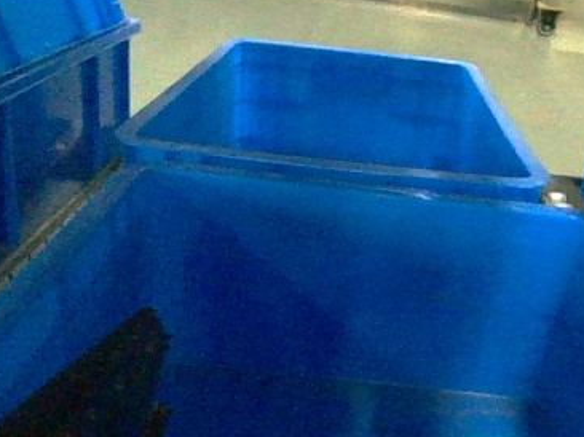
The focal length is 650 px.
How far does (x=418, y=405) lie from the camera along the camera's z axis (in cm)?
46.0

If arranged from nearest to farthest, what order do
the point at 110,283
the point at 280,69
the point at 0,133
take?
the point at 110,283 < the point at 0,133 < the point at 280,69

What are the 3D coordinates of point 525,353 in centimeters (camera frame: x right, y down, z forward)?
(16.7, 9.7, 44.8)

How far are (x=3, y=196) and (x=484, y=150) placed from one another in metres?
0.44

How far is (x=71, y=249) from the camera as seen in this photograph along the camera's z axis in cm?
33.7

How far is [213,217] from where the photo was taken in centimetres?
44.1

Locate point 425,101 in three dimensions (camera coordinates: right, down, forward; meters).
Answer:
(0.174, -0.154, 0.829)

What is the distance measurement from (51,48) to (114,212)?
329 mm

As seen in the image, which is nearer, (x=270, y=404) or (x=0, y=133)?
(x=270, y=404)

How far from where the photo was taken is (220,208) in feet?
1.44

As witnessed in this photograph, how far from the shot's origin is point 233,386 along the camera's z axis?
476 mm

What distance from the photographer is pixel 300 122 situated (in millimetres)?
864

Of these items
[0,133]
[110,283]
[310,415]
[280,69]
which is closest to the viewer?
[110,283]

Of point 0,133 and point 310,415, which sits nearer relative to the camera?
point 310,415

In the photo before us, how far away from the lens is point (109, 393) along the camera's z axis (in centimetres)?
8.4

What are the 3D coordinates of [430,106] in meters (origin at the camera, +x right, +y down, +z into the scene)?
(0.181, -0.148, 0.830)

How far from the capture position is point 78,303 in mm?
346

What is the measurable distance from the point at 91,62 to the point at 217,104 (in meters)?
0.14

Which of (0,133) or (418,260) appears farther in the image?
(0,133)

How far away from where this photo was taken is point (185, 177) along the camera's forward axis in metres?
0.43

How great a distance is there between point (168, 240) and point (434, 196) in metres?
0.18

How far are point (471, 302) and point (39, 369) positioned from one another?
27.1 centimetres

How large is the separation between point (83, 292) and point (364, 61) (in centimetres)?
56.8
